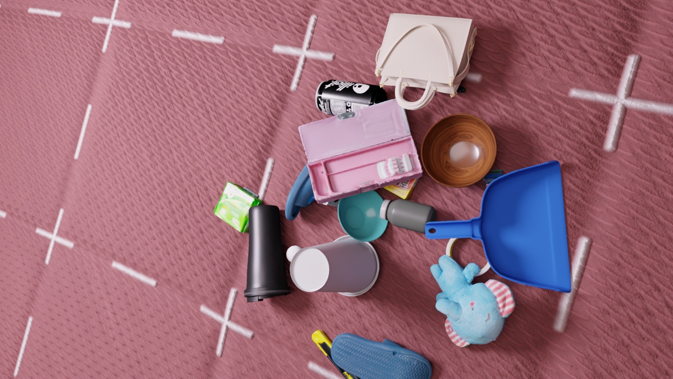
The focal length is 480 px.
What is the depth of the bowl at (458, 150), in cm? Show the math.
Opposite edges: (420, 150), (496, 150)
Actual size across the view ≈ 15.4 cm
Size in pixels = 496 - 420 = 76 px
Depth = focal length × actual size / size in pixels = 480 × 15.4 / 76 = 97.3 cm
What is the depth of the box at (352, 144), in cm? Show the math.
Opposite edges: (307, 167), (413, 138)
Actual size across the view ≈ 23.2 cm
Size in pixels = √((413 - 307)² + (167 - 138)²) = 110 px
Depth = focal length × actual size / size in pixels = 480 × 23.2 / 110 = 101.2 cm
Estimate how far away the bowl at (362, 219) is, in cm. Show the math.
Opposite edges: (365, 192), (365, 241)
Actual size across the view ≈ 10.9 cm
Size in pixels = 241 - 192 = 49 px
Depth = focal length × actual size / size in pixels = 480 × 10.9 / 49 = 106.8 cm
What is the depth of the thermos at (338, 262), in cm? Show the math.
Opposite edges: (289, 266), (379, 266)
Actual size across the view ≈ 18.3 cm
Size in pixels = 379 - 289 = 90 px
Depth = focal length × actual size / size in pixels = 480 × 18.3 / 90 = 97.6 cm
